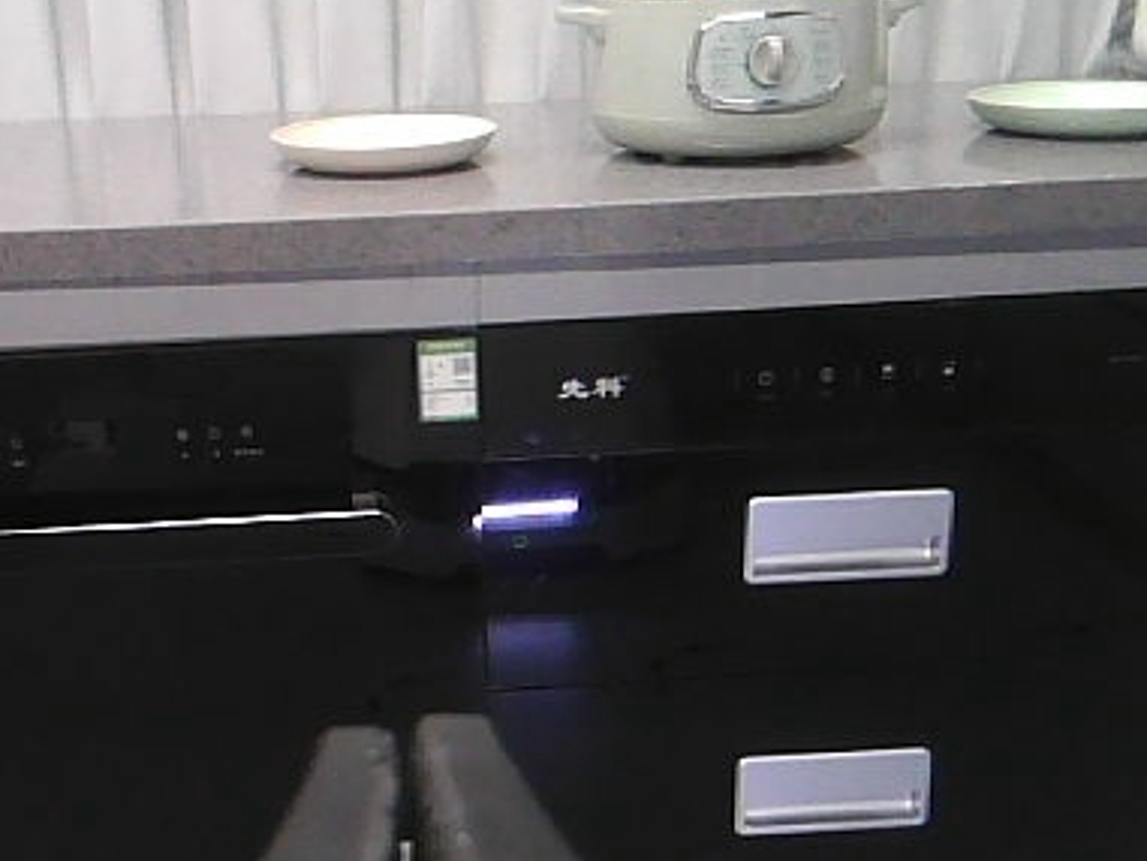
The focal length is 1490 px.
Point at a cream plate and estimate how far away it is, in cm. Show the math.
Location: (395, 152)
Endpoints: (281, 147), (489, 140)
Size in pixels = √((489 - 281)² + (147 - 140)²) = 208 px
Physical size ≈ 17.4 cm
Depth = focal length × physical size / size in pixels = 1490 × 17.4 / 208 = 124.6 cm
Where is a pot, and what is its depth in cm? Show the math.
Location: (711, 73)
Endpoints: (596, 75), (885, 63)
Size in pixels = √((885 - 596)² + (75 - 63)²) = 289 px
Physical size ≈ 23.0 cm
Depth = focal length × physical size / size in pixels = 1490 × 23.0 / 289 = 118.6 cm
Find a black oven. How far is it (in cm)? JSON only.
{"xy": [811, 600], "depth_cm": 122.9}
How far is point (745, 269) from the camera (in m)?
1.124
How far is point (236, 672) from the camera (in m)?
1.215
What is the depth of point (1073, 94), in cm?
138.6
